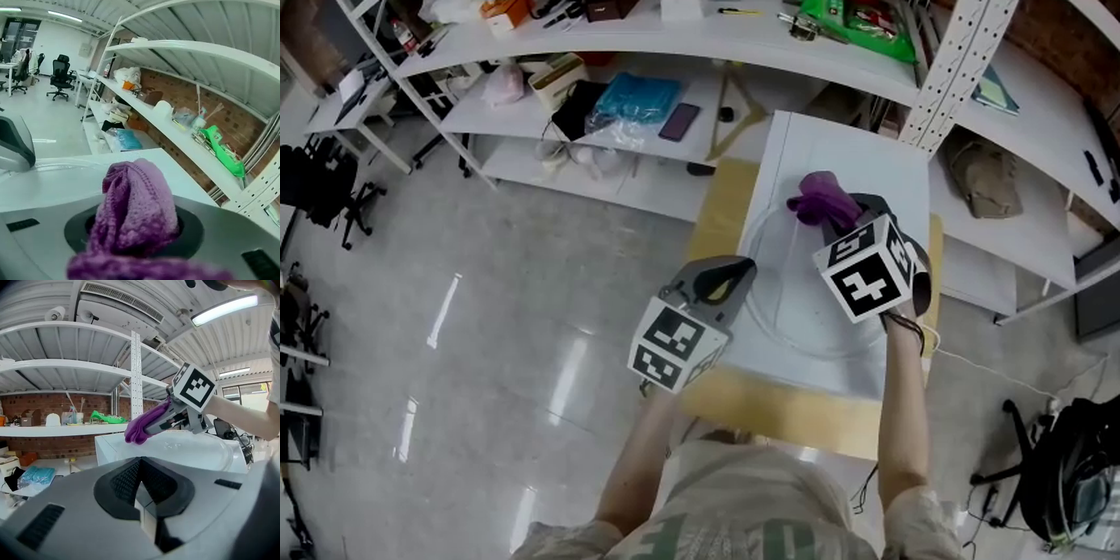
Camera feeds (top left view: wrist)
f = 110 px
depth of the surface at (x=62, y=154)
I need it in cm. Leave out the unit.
121.2
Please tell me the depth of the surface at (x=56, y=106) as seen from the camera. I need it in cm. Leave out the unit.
198.9
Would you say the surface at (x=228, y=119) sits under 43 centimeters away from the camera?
No
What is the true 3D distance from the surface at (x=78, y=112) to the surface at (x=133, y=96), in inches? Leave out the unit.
79.7
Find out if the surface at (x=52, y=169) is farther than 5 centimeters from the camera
Yes
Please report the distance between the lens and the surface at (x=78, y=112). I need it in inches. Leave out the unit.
86.2
